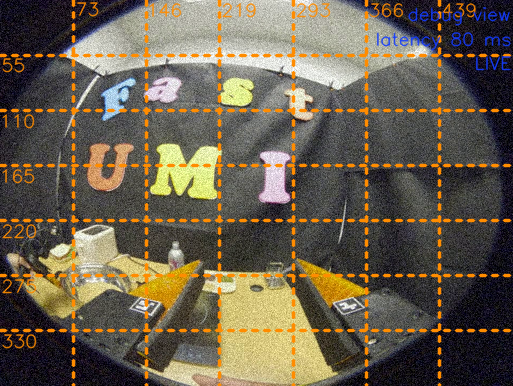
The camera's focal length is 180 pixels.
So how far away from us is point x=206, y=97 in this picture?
Approx. 874 mm.
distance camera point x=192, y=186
Approx. 841 mm.
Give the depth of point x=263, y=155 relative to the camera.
Approx. 909 mm.
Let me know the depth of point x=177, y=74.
Approx. 827 mm.
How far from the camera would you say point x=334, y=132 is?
Approx. 978 mm.
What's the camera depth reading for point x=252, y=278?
Approx. 678 mm.
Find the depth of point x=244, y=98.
Approx. 921 mm.
